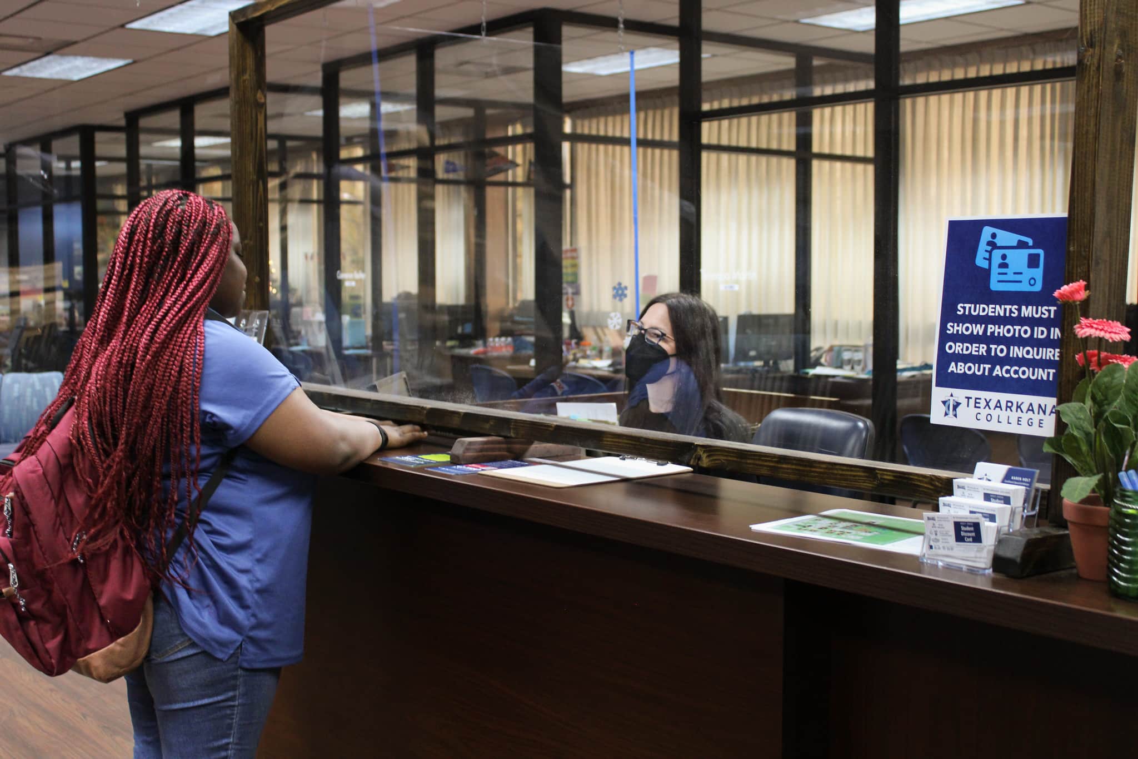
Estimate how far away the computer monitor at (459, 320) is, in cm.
562.5
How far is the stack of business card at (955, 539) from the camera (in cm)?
134.7
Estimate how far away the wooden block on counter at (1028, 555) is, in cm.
131.7
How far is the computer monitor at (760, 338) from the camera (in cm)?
363.3
